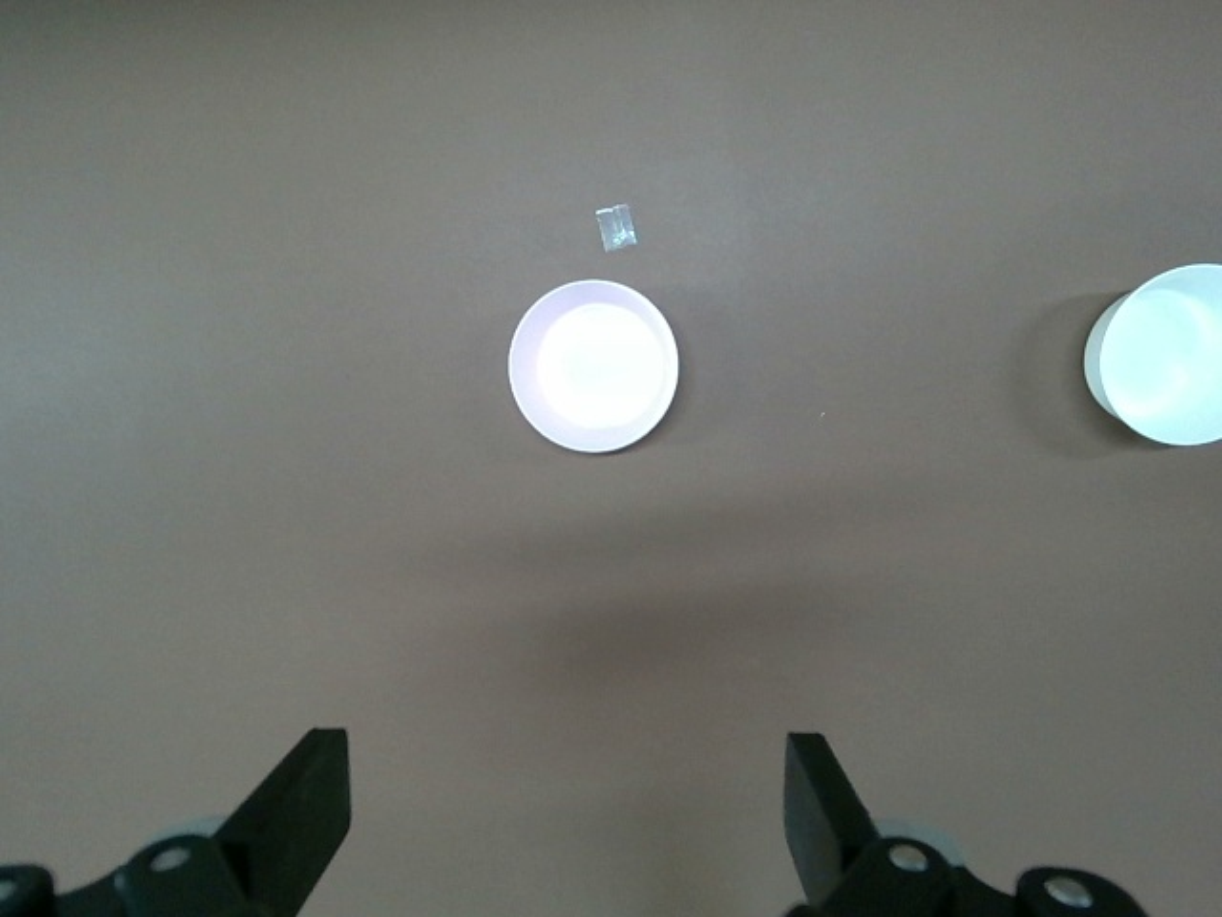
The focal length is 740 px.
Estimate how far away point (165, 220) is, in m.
0.562
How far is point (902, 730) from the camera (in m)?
0.580
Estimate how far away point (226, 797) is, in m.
0.630
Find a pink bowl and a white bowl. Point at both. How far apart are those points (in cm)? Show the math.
Pink bowl: pixel (594, 367), depth ≈ 55.2 cm
White bowl: pixel (1163, 356), depth ≈ 52.8 cm
Gap across the image ≈ 41.0 cm
Depth gap = 55.2 - 52.8 = 2.4 cm
Distance = sqrt(gap across the image^2 + depth gap^2) = sqrt(41.0^2 + 2.4^2) = 41.1 cm
